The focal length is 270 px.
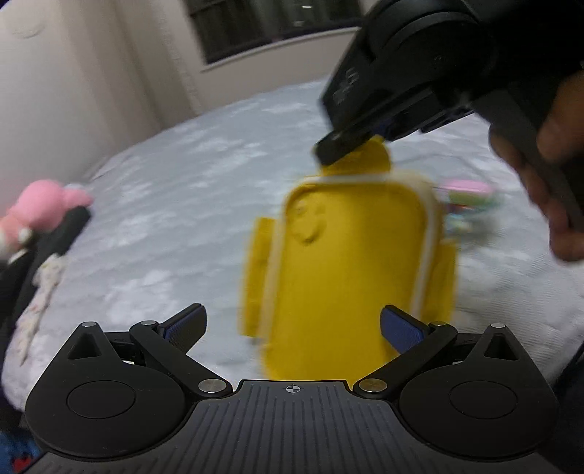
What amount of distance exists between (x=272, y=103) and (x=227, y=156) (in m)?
0.49

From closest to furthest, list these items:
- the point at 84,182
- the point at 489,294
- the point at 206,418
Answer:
1. the point at 206,418
2. the point at 489,294
3. the point at 84,182

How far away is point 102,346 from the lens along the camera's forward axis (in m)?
0.07

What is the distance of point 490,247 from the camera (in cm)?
26.6

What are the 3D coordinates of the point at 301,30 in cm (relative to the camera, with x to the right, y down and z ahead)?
(7.3, -171.8, 174.5)

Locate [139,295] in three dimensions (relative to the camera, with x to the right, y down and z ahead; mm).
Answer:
(-238, 86, 371)

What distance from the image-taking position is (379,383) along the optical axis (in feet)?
0.20

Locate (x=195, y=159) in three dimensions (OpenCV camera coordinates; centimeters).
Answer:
(-28.7, -23.9, 74.9)

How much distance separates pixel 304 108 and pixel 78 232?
0.83 metres

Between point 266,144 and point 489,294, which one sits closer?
point 489,294

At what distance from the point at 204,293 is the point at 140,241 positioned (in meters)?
0.25

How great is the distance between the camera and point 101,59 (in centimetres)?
122.4

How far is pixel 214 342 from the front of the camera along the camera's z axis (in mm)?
281

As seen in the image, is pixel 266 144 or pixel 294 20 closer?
pixel 266 144

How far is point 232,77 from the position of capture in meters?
1.89

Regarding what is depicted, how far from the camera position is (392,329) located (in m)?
0.12

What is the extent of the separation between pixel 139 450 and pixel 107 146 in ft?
6.12

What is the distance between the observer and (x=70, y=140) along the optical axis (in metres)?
1.06

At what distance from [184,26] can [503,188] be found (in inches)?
94.18

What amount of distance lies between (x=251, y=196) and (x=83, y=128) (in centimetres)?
144.5

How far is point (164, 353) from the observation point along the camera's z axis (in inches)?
2.89

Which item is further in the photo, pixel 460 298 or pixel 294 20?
pixel 294 20

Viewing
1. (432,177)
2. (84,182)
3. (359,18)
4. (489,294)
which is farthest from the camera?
(359,18)
